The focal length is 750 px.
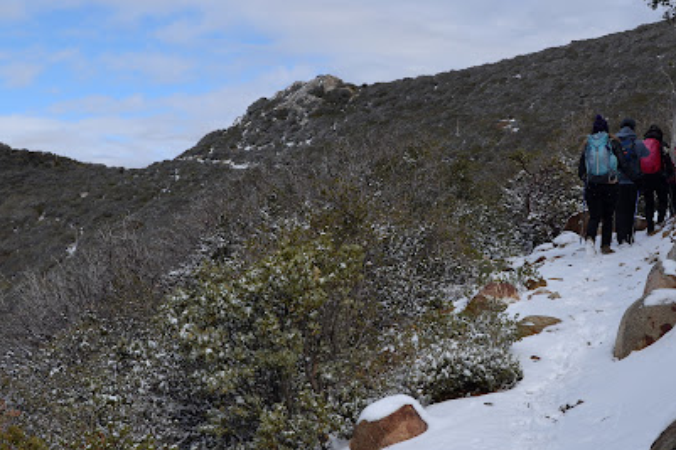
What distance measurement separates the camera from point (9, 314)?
17.2 metres

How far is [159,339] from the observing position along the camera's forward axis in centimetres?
999

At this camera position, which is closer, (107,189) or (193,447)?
(193,447)

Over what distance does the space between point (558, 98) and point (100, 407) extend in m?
30.0

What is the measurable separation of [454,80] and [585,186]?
32790 mm

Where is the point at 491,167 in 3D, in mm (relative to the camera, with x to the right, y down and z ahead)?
(5271, -1968, 25426)

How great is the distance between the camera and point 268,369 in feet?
28.7

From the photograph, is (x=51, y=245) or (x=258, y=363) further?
(x=51, y=245)

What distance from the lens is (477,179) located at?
2394 cm

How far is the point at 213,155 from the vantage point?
44222mm

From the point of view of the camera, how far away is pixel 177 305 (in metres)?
9.55

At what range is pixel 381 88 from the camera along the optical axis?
153ft

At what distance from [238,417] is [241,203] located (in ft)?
33.3

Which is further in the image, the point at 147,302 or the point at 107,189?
the point at 107,189

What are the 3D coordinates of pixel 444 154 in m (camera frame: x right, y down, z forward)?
(3.59, -2.39, 25.04)

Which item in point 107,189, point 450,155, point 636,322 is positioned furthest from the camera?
point 107,189

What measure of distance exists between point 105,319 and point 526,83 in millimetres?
30396

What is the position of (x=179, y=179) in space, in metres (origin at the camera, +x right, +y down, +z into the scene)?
(-8.32, -2.40, 39.54)

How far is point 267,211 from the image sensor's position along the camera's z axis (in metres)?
16.6

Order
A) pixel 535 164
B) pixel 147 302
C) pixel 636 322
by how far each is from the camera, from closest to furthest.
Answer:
pixel 636 322
pixel 147 302
pixel 535 164

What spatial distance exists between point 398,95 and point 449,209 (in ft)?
97.3

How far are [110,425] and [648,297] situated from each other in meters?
6.12

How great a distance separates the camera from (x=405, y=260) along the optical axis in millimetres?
13204
